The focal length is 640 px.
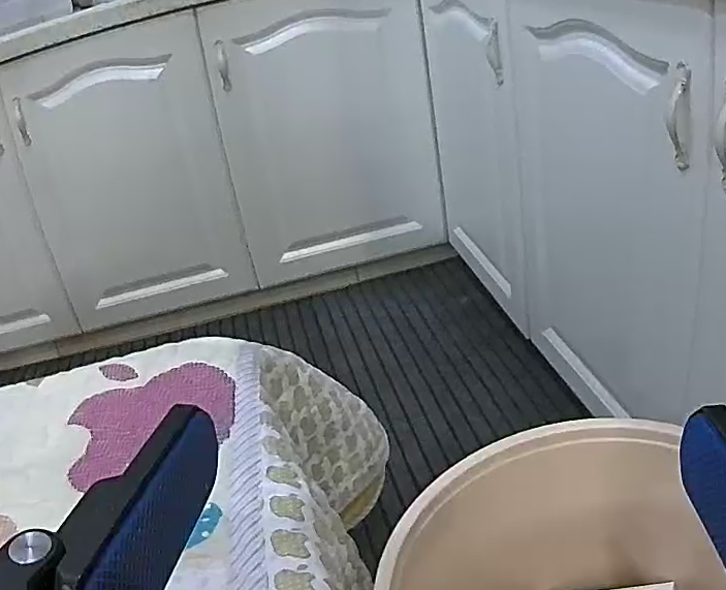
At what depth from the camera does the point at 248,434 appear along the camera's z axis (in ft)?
1.23

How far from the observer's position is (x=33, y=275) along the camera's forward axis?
135.0cm

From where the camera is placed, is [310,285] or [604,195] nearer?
[604,195]

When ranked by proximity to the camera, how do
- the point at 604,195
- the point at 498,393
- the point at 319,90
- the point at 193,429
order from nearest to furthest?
1. the point at 193,429
2. the point at 604,195
3. the point at 498,393
4. the point at 319,90

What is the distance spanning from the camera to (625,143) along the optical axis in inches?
25.57

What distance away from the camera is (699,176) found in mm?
533

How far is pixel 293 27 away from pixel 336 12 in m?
0.09

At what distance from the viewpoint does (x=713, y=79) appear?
0.47 metres

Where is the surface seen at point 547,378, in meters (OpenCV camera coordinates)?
(0.325, 0.152, 1.096)

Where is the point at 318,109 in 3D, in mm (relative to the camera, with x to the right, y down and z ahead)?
(-99, -390, 1310)

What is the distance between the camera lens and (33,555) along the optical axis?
2.91 inches

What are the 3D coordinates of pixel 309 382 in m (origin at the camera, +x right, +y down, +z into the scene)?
(-0.045, 0.073, 0.527)

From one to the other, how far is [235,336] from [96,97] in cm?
60.5

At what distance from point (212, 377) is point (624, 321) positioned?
0.55 metres

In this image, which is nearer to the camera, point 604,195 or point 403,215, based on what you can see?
point 604,195

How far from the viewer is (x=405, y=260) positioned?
5.023ft

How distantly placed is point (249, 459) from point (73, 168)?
1.12m

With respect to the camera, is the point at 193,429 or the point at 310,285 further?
the point at 310,285

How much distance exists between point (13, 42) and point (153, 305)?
67.2 centimetres

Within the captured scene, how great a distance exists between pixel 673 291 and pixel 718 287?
8.1cm

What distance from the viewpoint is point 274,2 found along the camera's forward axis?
1183 millimetres

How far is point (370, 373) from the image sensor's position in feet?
4.04

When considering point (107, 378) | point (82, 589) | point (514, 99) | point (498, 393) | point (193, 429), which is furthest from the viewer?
point (498, 393)
